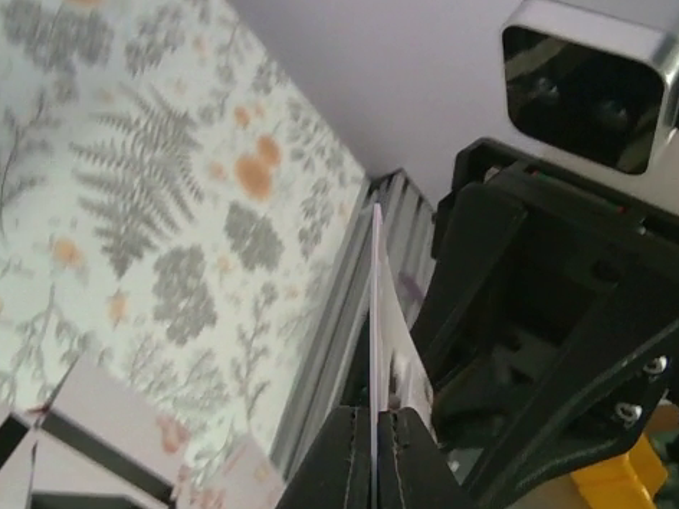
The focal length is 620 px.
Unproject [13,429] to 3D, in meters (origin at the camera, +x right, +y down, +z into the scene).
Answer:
(-0.156, 0.084, 0.309)

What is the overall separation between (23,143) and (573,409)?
1.118 ft

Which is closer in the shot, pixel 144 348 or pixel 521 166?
pixel 521 166

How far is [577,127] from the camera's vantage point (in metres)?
0.156

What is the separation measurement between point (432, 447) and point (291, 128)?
0.539 metres

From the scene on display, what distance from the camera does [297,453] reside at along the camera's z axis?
0.457 metres

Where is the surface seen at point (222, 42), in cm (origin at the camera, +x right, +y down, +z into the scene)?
(-10.5, -19.1, 55.4)

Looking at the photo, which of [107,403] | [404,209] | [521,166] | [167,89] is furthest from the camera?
[404,209]

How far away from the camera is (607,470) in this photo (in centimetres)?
76.5

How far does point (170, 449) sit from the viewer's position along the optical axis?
0.375 meters

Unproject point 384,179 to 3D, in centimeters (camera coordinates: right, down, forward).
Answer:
(5.5, -9.1, 73.9)

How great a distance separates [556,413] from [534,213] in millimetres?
60

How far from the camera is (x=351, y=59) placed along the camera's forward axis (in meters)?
0.655

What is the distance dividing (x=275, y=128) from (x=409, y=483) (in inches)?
20.81

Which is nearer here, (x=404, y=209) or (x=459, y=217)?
(x=459, y=217)

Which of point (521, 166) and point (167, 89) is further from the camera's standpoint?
point (167, 89)

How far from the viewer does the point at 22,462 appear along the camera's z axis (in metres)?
0.308

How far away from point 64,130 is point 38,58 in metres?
0.051

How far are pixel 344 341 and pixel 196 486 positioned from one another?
0.649 feet

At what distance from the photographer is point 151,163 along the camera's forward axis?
0.440m

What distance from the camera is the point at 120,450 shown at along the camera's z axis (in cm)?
34.9

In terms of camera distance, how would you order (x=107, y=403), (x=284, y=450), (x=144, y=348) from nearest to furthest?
1. (x=107, y=403)
2. (x=144, y=348)
3. (x=284, y=450)

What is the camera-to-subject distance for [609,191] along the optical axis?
18.4 centimetres
